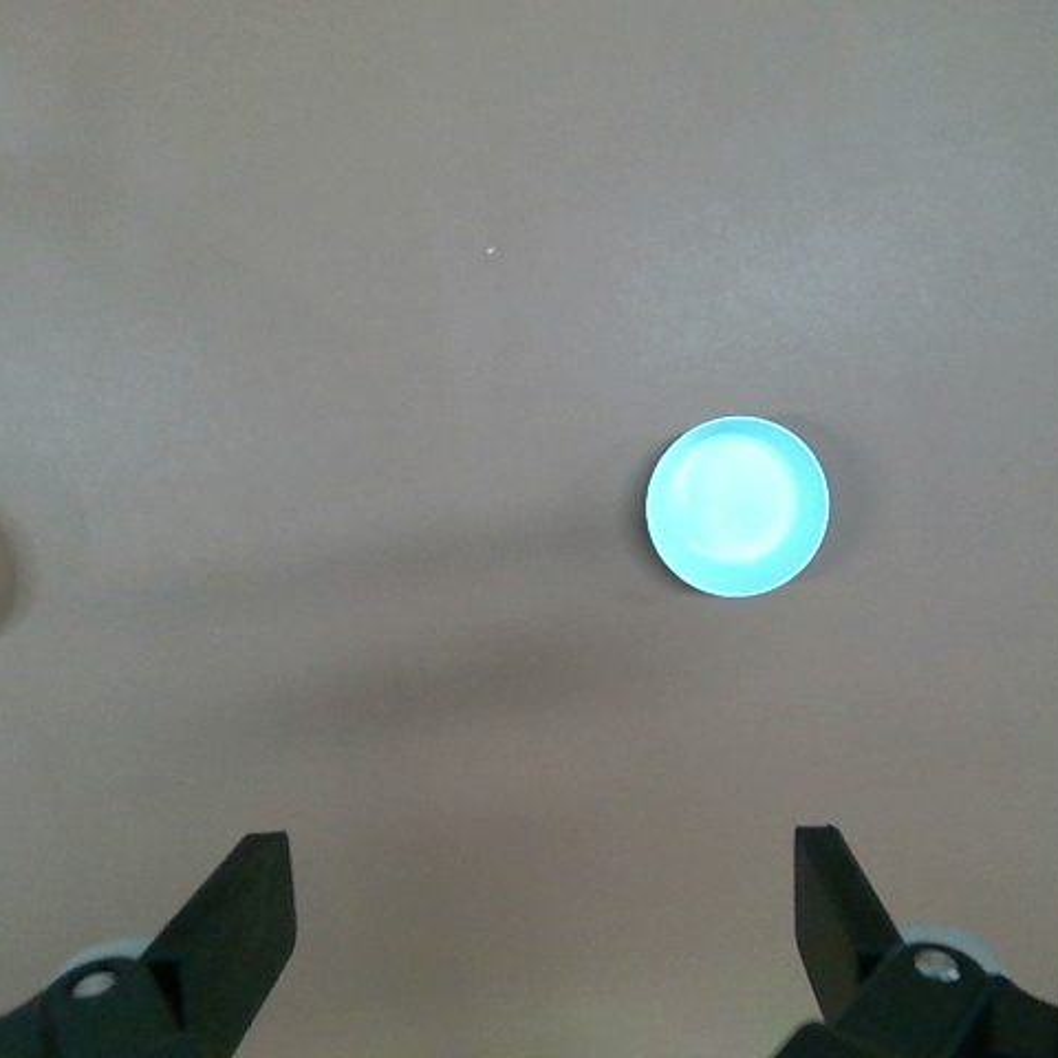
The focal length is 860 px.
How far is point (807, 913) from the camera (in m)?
0.14
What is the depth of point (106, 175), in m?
0.59
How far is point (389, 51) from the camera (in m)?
0.57
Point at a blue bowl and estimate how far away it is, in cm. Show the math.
Location: (739, 503)
Edge pixels: (644, 508), (829, 508)
Size in the image = 829 - 644 = 185 px
Physical size: about 12.4 cm
Depth = focal length * physical size / size in the image = 860 * 12.4 / 185 = 57.6 cm
